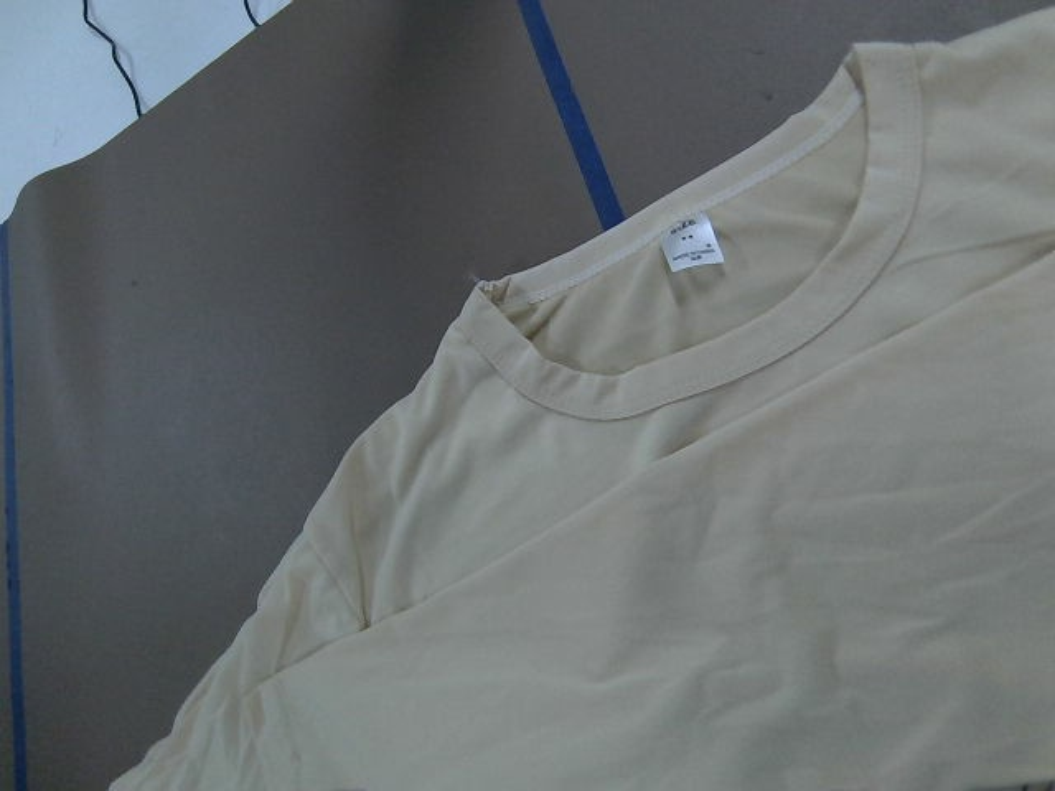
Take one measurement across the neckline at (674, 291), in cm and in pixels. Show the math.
Real size ≈ 17.5 cm
Endpoints: (519, 390), (921, 135)
Size in the image = √((921 − 519)² + (390 − 135)²) = 476 px
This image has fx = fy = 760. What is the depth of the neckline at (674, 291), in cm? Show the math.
Distance = focal length × real size ÷ size in the image = 760 × 17.5 ÷ 476 = 27.9 cm
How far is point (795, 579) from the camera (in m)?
0.251
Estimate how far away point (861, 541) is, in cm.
24.6
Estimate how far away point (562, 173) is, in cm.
33.5
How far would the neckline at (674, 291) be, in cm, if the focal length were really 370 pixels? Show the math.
Distance = focal length × real size ÷ size in the image = 370 × 17.5 ÷ 476 = 13.6 cm
